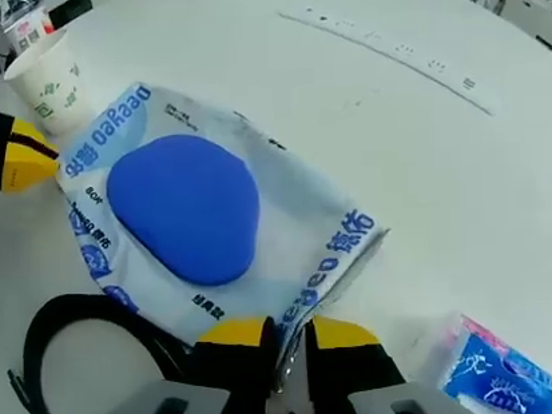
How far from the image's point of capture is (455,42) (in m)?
0.306

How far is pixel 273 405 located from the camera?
11.3 cm

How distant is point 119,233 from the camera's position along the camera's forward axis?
149 millimetres

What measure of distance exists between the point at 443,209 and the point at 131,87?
25.1 centimetres

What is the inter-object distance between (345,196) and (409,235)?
51mm

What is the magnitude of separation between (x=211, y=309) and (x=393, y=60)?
293 mm

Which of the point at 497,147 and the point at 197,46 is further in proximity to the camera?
the point at 197,46

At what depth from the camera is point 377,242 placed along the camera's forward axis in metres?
0.137

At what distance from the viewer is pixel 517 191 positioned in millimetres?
175

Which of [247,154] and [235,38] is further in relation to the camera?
[235,38]

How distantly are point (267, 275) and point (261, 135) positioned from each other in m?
0.084

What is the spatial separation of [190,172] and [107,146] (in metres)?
0.077

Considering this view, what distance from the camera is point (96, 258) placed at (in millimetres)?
142

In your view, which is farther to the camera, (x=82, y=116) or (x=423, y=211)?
(x=82, y=116)

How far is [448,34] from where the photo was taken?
320 millimetres

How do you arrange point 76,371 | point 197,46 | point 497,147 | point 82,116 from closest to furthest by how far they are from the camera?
1. point 76,371
2. point 497,147
3. point 82,116
4. point 197,46

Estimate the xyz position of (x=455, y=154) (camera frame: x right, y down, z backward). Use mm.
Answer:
(145, -41, -192)

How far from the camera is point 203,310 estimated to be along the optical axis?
0.130 metres

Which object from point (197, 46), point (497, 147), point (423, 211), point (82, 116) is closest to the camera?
point (423, 211)

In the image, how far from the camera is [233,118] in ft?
0.582

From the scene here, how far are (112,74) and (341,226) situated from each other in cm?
29.1

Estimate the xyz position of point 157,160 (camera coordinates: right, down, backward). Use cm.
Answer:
(-7.5, -2.8, -16.5)

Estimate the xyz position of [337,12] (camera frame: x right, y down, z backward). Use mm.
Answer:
(87, -274, -323)
